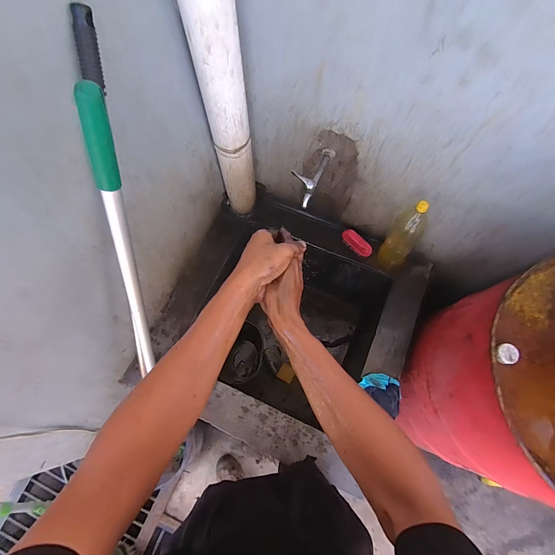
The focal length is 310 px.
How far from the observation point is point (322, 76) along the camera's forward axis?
27.53 inches

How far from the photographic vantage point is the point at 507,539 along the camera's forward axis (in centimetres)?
141.5

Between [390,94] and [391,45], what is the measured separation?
0.10 m

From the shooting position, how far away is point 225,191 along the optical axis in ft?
3.75

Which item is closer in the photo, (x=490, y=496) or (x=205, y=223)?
(x=205, y=223)

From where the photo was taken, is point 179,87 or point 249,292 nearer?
point 249,292

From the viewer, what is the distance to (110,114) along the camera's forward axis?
1.864 feet

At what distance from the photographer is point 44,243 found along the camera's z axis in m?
0.54

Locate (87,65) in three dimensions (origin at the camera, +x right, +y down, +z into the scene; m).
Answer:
(-0.293, -0.327, 0.474)

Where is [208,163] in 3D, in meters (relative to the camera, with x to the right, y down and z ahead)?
(-0.218, -0.359, 0.966)

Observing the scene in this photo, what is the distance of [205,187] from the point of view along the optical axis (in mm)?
1011

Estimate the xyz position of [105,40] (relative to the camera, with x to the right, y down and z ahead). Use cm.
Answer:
(-28.6, -39.2, 50.8)

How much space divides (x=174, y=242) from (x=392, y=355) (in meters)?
0.99

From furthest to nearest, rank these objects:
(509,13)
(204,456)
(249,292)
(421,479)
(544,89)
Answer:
(204,456), (544,89), (509,13), (249,292), (421,479)

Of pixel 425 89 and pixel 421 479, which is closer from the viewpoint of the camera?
pixel 421 479

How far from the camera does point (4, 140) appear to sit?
422 millimetres

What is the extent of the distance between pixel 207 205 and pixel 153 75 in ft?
1.53

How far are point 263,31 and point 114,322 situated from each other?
779mm

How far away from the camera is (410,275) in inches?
48.65

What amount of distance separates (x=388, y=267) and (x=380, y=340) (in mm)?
400

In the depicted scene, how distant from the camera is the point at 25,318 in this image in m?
0.57

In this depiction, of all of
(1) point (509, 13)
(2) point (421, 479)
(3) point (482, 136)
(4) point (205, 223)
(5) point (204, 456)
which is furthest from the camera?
(5) point (204, 456)

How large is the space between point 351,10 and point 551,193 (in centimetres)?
60.3
